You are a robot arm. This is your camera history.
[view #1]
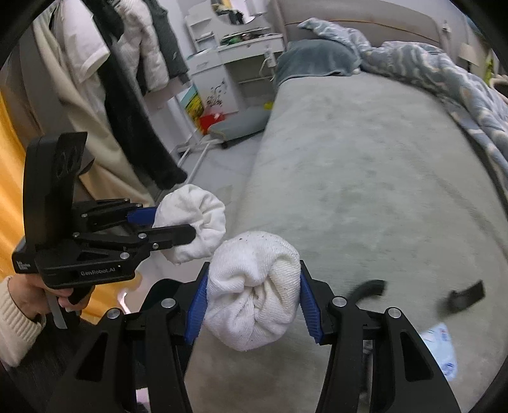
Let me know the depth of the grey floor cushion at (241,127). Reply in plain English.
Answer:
Its depth is about 121.4 centimetres.
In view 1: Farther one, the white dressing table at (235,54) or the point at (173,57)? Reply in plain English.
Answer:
The white dressing table at (235,54) is the more distant one.
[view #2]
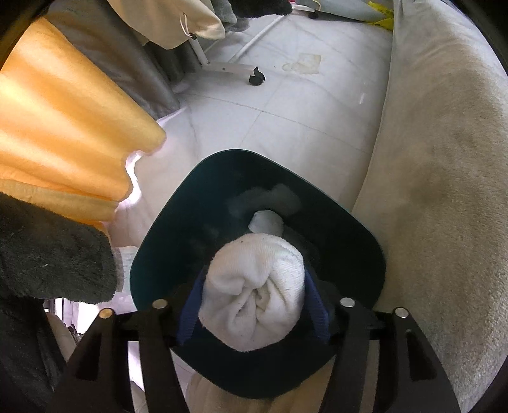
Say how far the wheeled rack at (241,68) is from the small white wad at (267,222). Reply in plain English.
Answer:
Estimated: 47.8 centimetres.
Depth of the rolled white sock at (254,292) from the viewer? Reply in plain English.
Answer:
That's 9.9 centimetres.
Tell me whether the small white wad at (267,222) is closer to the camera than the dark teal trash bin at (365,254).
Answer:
no
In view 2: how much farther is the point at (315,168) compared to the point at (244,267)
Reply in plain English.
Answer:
It's 35.6 centimetres deeper.
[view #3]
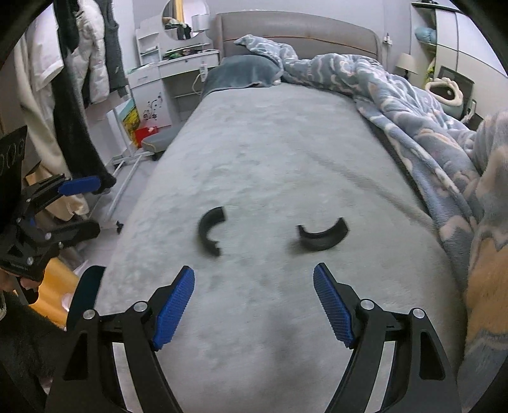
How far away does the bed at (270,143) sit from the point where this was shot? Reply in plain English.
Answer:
About 34.7 centimetres.
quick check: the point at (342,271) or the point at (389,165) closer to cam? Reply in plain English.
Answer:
That would be the point at (342,271).
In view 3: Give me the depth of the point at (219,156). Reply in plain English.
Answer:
It's roughly 32.4 centimetres from the lens.
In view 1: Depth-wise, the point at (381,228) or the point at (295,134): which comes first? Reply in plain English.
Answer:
The point at (381,228) is closer.
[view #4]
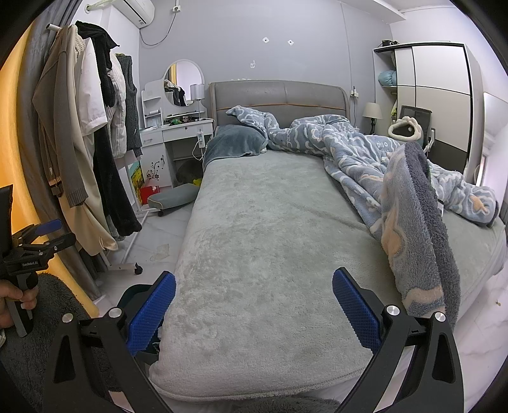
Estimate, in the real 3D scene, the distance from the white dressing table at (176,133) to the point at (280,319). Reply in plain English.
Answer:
Roughly 178.0 centimetres.
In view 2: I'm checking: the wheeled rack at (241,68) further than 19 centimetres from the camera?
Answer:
yes
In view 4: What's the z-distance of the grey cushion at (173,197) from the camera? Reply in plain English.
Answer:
Around 150.6 centimetres.
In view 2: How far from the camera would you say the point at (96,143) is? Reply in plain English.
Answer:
Its depth is about 38.6 centimetres.
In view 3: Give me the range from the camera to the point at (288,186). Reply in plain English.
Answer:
25.5 centimetres from the camera.
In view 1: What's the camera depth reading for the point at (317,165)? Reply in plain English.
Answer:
About 26.8 centimetres.
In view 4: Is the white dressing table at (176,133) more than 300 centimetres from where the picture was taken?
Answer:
no
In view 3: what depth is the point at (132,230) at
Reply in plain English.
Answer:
Close to 22.5 centimetres.
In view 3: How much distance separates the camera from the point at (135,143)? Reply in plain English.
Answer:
Somewhere near 132.5 centimetres.
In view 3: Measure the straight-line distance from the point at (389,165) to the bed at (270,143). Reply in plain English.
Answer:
Somewhere around 23.2 centimetres.
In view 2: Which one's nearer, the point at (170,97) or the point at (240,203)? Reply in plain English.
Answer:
The point at (240,203).
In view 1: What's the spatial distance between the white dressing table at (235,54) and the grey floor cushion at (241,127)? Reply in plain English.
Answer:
Around 61.9 centimetres, point to point.
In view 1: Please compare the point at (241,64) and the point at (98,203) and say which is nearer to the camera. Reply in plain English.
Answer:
The point at (98,203) is the nearer one.
